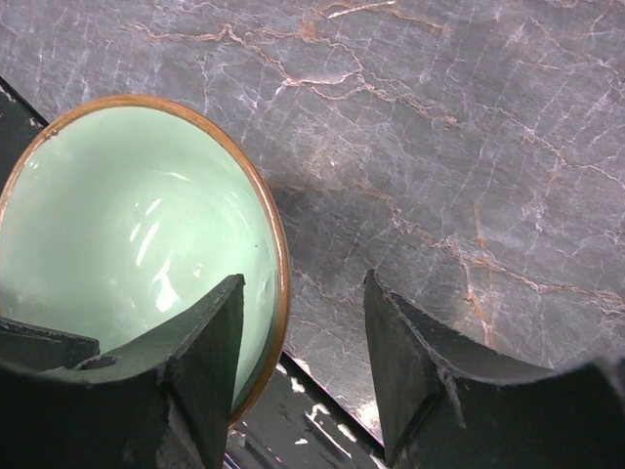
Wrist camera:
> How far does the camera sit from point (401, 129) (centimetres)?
I'd say 20.5 cm.
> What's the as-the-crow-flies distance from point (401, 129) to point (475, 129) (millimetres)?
About 34 mm, straight-line.
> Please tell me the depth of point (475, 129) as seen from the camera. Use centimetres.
It's 19.7 cm away.
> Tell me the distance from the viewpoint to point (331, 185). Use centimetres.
21.4 cm from the camera.
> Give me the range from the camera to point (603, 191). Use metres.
I'd say 0.184 m.
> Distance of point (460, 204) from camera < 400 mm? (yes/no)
Yes
